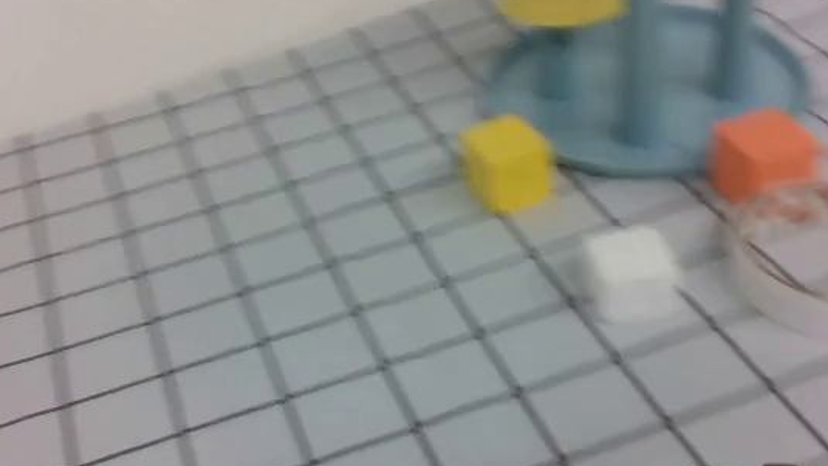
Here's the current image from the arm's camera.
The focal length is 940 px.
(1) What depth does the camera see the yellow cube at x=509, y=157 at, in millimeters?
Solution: about 484 millimeters
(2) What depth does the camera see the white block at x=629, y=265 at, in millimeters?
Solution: about 424 millimeters
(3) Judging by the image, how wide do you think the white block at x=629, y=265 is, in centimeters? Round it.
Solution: about 4 centimeters
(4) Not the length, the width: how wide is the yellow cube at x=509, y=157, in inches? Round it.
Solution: about 2 inches
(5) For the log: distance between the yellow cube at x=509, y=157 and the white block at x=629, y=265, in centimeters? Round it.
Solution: about 10 centimeters
